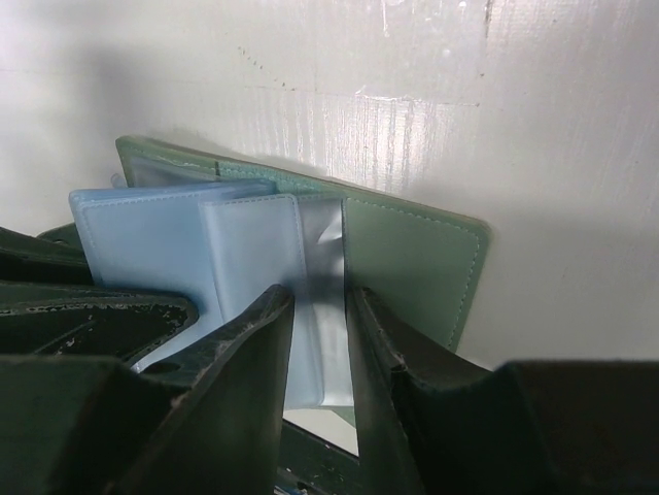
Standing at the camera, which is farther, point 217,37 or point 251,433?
point 217,37

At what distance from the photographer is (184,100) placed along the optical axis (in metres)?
0.16

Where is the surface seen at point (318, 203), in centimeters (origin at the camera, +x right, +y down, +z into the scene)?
(-0.3, -1.4, 13.9)

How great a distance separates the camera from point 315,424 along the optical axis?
20.6 centimetres

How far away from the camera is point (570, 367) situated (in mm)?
33

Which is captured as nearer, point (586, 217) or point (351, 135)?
point (586, 217)

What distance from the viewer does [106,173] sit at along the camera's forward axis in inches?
8.06

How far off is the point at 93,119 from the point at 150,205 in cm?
7.8

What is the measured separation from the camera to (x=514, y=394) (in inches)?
1.24

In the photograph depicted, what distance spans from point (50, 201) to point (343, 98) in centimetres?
21.7

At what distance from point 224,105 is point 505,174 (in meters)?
0.10

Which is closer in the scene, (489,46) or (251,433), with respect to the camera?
(251,433)

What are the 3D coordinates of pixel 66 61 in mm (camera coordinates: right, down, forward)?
(-120, -84, 184)

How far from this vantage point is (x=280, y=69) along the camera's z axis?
130 millimetres

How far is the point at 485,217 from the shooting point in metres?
0.12

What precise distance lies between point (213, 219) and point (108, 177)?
9.5cm

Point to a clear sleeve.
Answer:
[327, 259]

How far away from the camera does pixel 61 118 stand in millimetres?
205
